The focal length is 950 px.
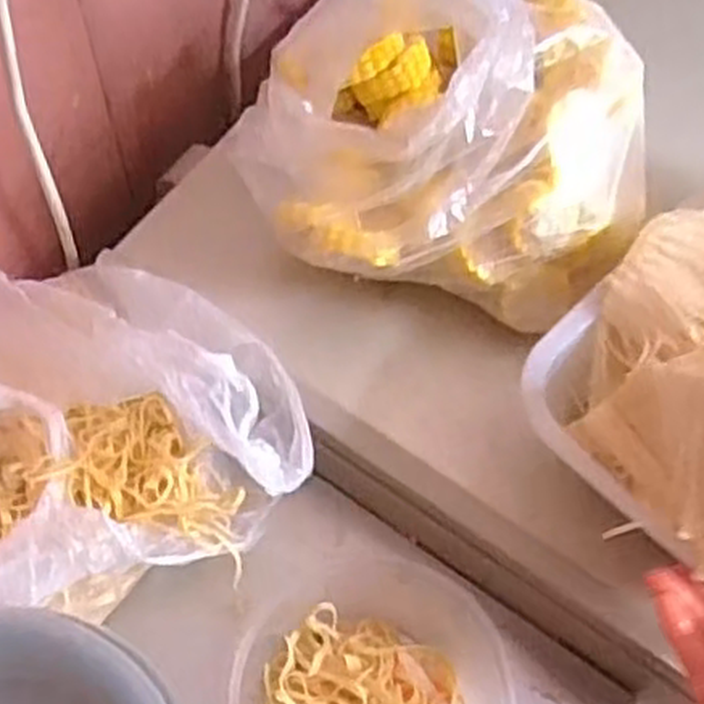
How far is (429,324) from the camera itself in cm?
60.8

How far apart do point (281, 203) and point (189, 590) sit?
25.5 cm

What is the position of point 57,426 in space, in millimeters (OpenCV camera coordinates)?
(-170, 43, 547)

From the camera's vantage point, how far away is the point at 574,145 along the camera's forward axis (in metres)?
0.558

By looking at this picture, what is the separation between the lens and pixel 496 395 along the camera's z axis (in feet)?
1.877

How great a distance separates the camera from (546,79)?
573 mm

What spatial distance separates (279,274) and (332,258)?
0.077 m

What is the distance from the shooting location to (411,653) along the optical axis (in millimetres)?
569

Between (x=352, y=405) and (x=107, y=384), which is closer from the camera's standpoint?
(x=107, y=384)

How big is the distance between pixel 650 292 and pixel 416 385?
0.152 m

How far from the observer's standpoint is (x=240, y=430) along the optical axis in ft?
1.427

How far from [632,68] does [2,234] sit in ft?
1.339

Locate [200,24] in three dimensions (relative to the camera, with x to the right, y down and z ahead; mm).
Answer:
(-108, -232, 702)

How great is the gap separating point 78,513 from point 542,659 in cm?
31.6

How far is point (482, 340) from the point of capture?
1.940 ft

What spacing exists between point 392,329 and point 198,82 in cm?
27.2

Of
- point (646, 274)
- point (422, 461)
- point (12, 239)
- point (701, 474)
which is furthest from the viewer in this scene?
point (12, 239)

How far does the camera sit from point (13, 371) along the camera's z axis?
52.2 centimetres

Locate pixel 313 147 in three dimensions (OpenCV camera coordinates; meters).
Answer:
(-0.023, -0.120, 0.577)

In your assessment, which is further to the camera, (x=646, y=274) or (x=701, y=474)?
(x=646, y=274)

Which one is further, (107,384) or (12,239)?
(12,239)

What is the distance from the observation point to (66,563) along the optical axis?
468 millimetres

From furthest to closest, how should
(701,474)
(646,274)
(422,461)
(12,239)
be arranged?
(12,239) > (422,461) > (646,274) > (701,474)
